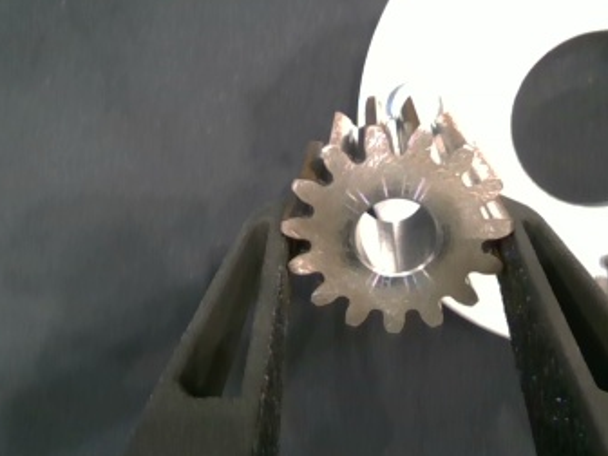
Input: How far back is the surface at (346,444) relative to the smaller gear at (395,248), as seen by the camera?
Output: The surface at (346,444) sits 8.9 cm further back.
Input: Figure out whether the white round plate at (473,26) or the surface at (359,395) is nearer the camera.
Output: It's the white round plate at (473,26).
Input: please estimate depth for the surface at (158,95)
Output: Depth: 18.5 cm.
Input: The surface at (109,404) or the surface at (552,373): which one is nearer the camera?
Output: The surface at (552,373) sits closer.
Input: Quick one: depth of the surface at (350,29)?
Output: Somewhere near 17.2 cm.
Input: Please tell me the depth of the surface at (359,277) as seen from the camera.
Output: It's 11.0 cm away.
